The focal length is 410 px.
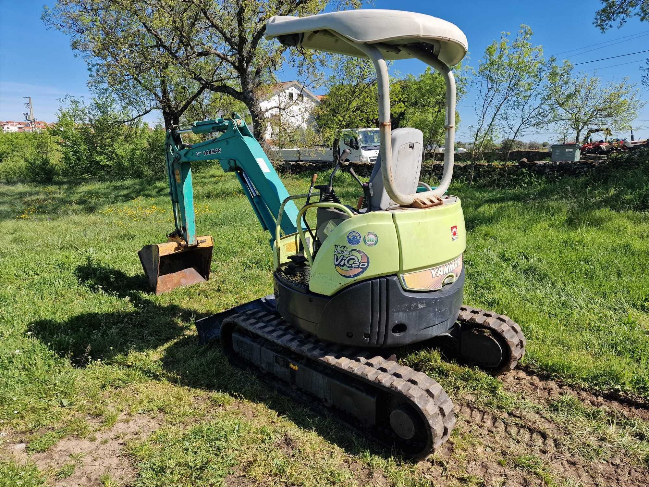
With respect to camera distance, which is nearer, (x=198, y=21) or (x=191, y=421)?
(x=191, y=421)

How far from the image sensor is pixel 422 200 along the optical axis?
300 centimetres

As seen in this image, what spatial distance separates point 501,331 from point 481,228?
470 cm

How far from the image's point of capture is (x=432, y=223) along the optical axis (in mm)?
2918

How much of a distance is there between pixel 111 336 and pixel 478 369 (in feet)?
12.8

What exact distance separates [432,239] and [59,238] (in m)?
8.82

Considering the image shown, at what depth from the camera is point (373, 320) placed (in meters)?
2.98

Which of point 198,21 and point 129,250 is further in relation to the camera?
point 198,21

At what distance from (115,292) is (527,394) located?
527 cm

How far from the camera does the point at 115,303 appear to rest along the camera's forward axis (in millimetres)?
5473

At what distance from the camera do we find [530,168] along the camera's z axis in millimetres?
13172

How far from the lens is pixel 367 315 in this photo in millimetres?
2971

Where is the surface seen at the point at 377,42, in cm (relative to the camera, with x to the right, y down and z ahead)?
(34, -127, 258)

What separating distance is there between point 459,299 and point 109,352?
3.62 m

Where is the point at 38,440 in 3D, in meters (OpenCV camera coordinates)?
(-2.16, 1.49, 3.10)

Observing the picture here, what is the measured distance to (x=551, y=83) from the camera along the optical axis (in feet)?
41.1

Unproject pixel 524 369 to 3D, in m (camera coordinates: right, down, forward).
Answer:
(1.91, 1.21, 3.92)

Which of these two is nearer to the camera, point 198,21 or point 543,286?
point 543,286

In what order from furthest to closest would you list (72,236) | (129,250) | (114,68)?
1. (114,68)
2. (72,236)
3. (129,250)

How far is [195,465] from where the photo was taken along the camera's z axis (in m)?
2.84

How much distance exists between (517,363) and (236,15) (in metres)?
12.6

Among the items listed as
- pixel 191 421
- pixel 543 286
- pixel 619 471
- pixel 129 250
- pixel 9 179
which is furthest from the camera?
pixel 9 179

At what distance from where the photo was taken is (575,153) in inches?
566
